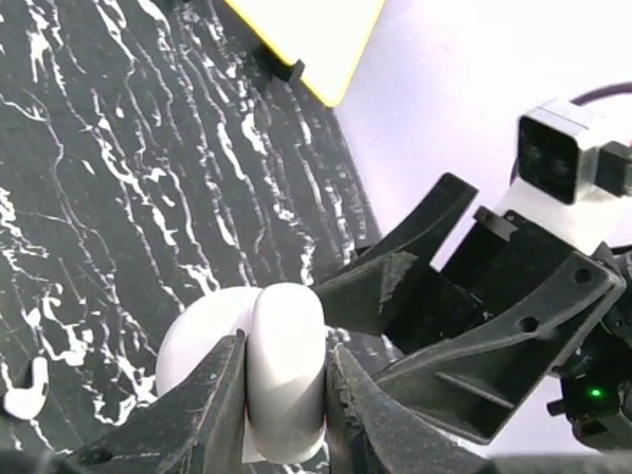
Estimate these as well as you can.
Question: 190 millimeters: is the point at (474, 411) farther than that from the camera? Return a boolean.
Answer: True

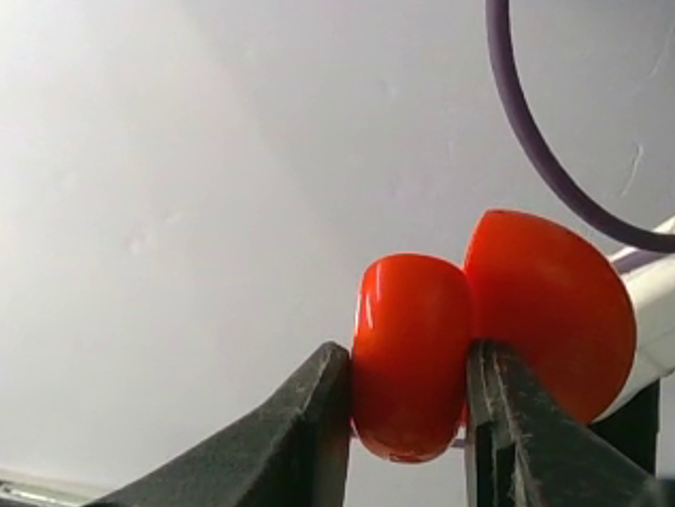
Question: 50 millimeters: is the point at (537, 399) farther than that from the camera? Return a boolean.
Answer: True

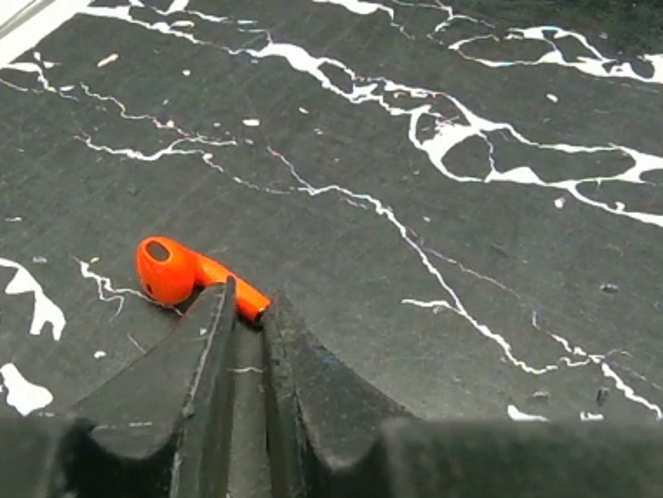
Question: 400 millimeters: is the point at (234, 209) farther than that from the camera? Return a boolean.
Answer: False

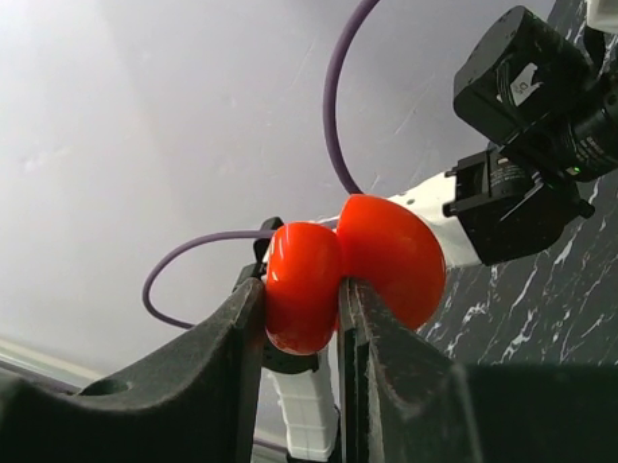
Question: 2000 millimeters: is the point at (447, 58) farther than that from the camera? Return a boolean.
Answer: False

